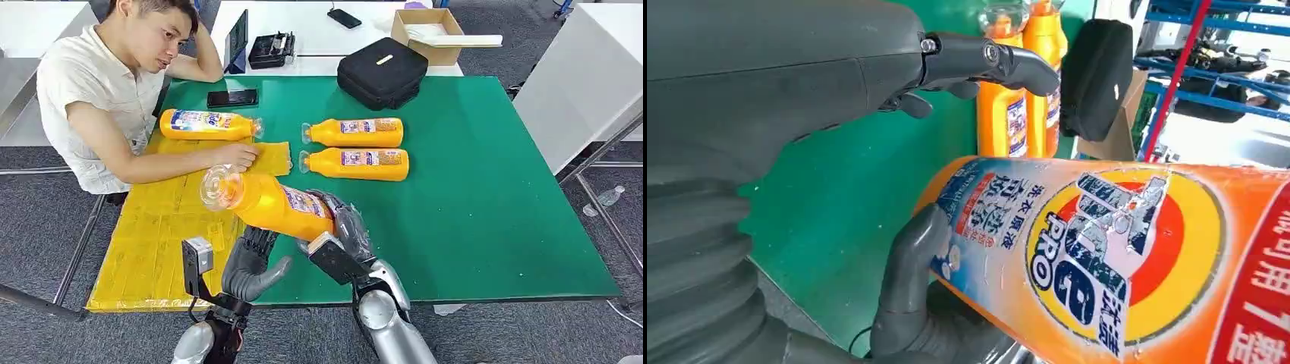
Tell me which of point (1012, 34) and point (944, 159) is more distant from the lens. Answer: Point (944, 159)
